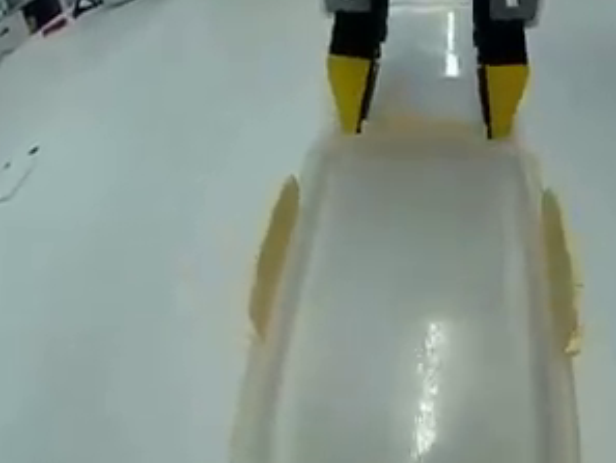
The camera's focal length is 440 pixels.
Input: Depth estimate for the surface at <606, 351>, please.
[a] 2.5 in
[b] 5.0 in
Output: [b] 5.0 in
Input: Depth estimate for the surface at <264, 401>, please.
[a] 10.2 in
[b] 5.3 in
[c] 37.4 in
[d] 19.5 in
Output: [b] 5.3 in
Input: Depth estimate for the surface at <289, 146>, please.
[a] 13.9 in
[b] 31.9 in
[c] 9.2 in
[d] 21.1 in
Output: [c] 9.2 in
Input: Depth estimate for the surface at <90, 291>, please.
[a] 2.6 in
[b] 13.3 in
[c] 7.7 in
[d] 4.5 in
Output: [c] 7.7 in
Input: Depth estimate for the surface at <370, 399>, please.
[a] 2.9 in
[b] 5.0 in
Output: [b] 5.0 in
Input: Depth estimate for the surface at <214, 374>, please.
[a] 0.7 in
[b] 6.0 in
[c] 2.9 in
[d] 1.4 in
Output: [b] 6.0 in
